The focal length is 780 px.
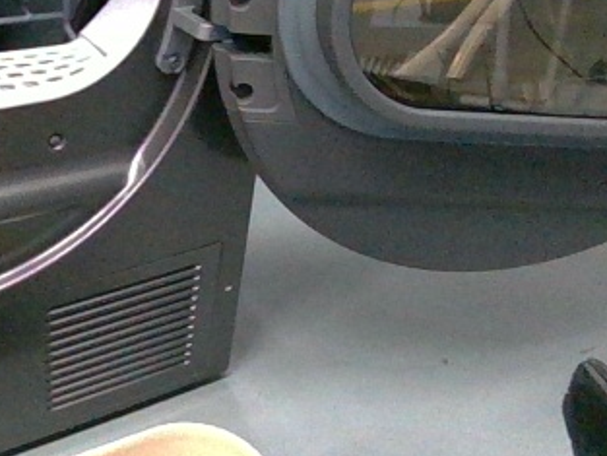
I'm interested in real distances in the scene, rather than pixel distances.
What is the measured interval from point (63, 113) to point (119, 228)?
114 millimetres

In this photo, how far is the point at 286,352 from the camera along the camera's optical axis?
90.3cm

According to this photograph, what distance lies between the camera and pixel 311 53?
541 mm

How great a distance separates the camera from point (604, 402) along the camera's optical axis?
0.10m

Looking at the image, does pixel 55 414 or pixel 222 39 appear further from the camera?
pixel 55 414

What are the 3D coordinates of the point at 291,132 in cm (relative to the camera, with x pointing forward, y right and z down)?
(58.4, -1.0, -7.1)

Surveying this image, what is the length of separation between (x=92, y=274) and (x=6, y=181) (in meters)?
0.12

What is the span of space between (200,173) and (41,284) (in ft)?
0.54

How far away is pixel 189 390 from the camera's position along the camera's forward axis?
821 mm

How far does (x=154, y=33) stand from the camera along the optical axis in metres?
0.58

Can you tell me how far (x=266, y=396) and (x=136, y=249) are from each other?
0.863 feet

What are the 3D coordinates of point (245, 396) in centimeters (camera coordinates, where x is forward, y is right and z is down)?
(83.1, -6.3, 18.1)

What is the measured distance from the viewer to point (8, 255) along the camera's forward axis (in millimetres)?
579

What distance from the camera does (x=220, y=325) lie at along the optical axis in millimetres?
762

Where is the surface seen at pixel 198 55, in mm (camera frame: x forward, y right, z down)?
(603, -82, -135)

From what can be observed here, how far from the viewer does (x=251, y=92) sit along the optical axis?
56.7 centimetres

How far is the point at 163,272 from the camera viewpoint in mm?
688

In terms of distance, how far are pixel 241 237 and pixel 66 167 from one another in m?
0.20

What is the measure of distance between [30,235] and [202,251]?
0.562 ft

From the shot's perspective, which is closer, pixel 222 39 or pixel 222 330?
pixel 222 39
